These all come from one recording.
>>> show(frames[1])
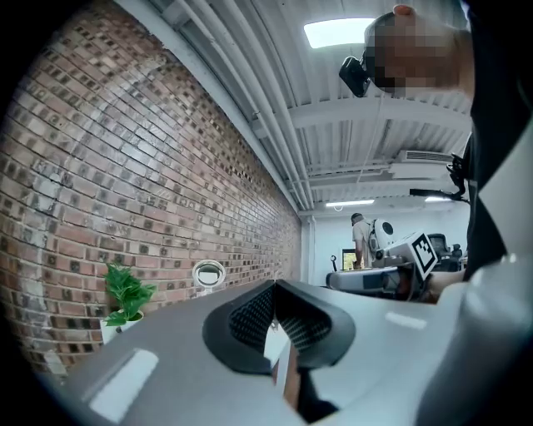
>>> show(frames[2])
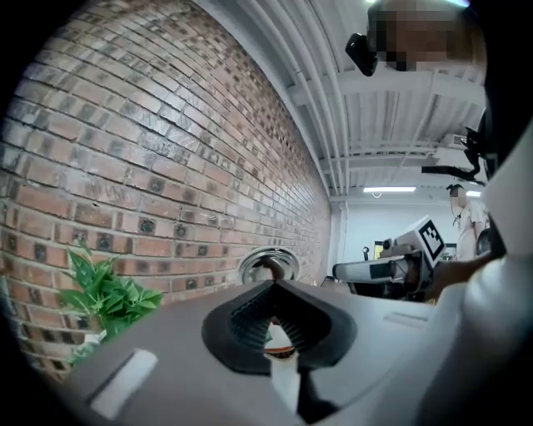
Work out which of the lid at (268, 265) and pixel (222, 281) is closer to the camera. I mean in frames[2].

the lid at (268, 265)

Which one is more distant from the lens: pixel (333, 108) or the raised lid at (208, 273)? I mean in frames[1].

pixel (333, 108)

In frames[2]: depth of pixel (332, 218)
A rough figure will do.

roughly 138 inches

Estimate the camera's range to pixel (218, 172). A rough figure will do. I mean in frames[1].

roughly 38 inches

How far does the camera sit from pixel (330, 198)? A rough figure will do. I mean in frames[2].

roughly 126 inches

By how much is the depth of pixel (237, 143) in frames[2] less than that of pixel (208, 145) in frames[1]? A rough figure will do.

11 inches

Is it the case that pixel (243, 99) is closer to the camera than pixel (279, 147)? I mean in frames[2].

yes

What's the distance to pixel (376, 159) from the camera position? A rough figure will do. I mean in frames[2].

roughly 71 inches

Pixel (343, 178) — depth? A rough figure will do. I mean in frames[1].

roughly 93 inches

